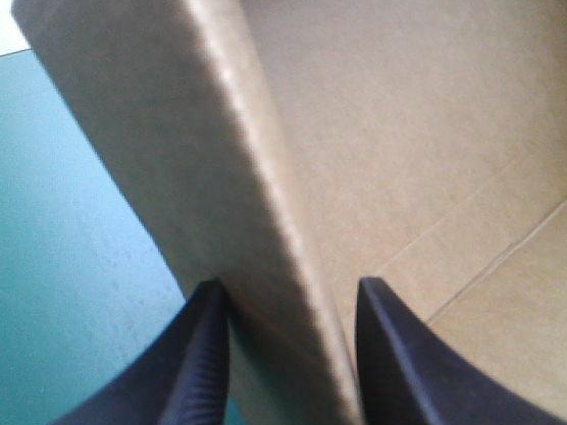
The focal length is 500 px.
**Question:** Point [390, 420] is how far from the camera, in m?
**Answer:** 0.090 meters

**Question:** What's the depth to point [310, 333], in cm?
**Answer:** 9.9 centimeters

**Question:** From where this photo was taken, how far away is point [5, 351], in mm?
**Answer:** 353 millimeters

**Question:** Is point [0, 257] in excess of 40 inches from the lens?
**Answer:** no

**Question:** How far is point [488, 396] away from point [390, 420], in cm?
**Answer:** 2.4 centimeters

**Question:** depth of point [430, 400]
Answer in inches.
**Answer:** 2.8 inches

